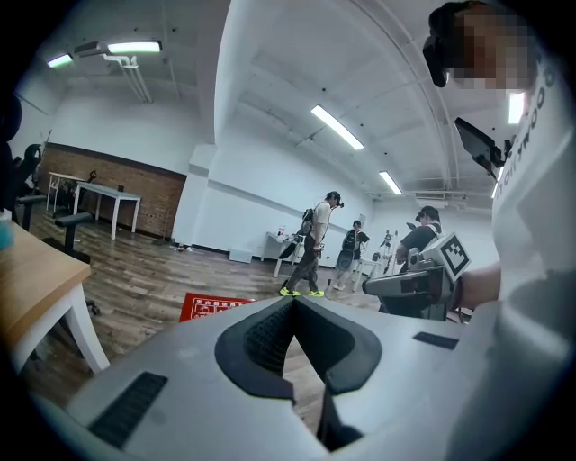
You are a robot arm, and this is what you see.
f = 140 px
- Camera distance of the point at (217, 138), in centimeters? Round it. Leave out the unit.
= 213
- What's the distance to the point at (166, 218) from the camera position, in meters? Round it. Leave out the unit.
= 2.21
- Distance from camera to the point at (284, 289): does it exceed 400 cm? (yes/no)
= no
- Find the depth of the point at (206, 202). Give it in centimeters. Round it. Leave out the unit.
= 258
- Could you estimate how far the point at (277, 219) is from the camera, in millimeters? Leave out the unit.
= 3381
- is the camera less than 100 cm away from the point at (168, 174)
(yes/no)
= no
